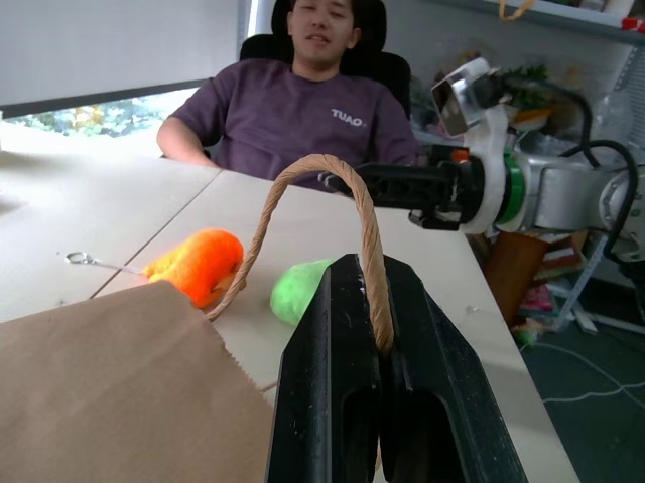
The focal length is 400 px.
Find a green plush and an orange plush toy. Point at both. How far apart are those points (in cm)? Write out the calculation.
Green plush: at (294, 291), depth ≈ 34.5 cm
Orange plush toy: at (200, 267), depth ≈ 34.8 cm
Difference across the image ≈ 8.6 cm
Depth difference = 34.8 - 34.5 = 0.3 cm
Total distance = sqrt(difference across the image^2 + depth difference^2) = sqrt(8.6^2 + 0.3^2) = 8.6 cm
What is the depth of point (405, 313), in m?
0.07
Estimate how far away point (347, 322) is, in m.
0.07
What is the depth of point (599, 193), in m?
0.28
